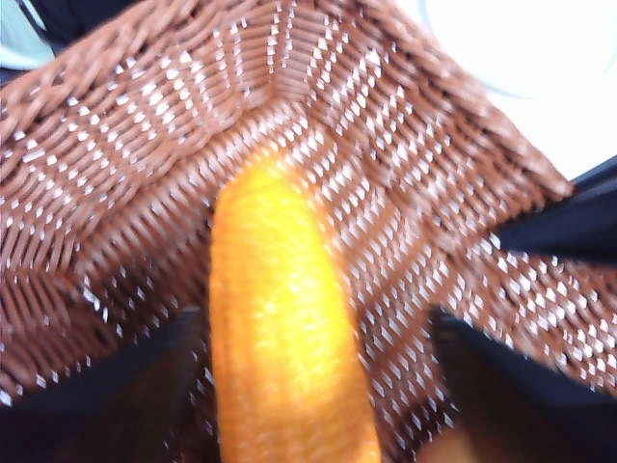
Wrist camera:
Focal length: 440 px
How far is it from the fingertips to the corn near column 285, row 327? around 10 mm
